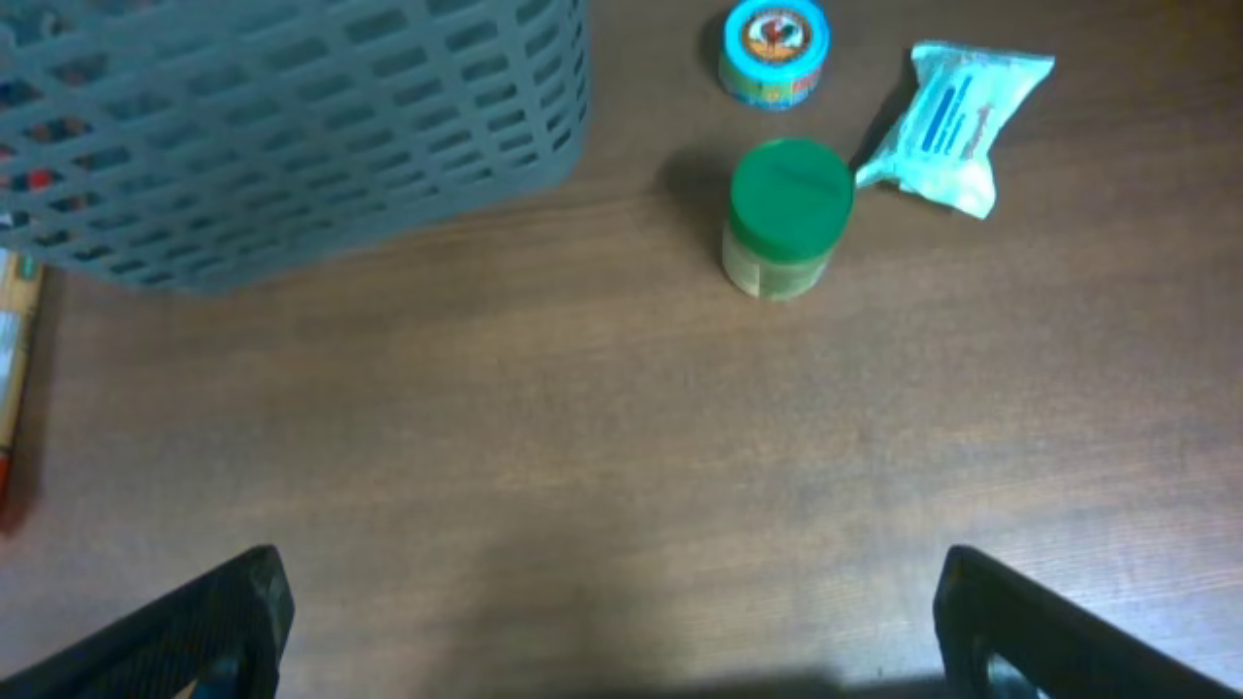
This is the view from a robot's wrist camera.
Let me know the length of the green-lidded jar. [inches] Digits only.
3.8
